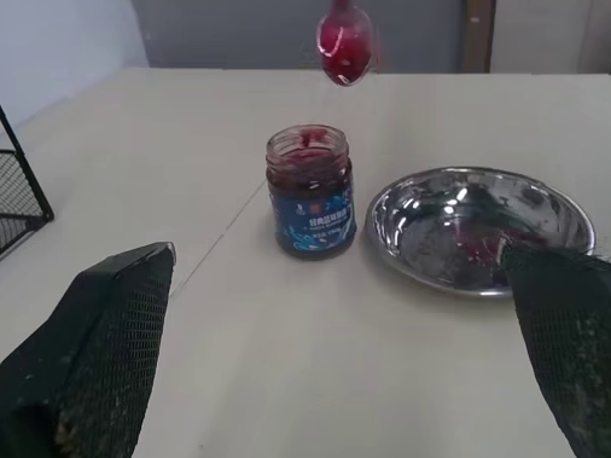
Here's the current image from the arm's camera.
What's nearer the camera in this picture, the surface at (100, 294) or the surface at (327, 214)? the surface at (100, 294)
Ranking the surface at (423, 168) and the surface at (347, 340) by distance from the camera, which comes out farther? the surface at (423, 168)
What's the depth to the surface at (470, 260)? 31.2 centimeters
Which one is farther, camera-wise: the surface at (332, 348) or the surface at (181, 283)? the surface at (181, 283)
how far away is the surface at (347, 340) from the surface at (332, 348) 1.0 centimeters
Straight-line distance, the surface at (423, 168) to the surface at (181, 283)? 22.4 centimeters
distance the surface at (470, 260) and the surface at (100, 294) 27.8 centimeters
